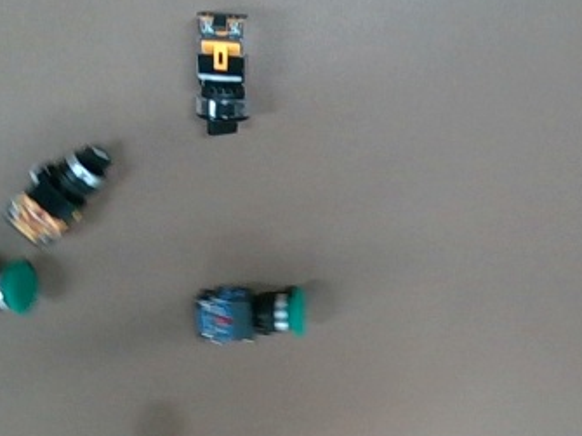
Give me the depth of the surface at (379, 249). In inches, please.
20.0 in.
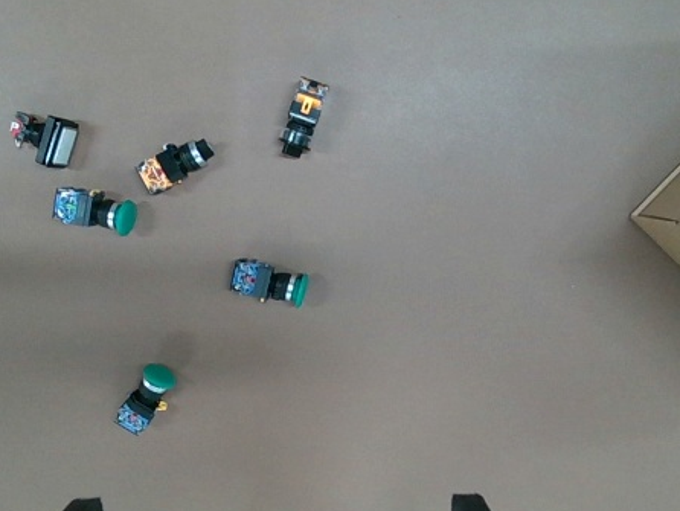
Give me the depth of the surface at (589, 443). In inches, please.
26.5 in.
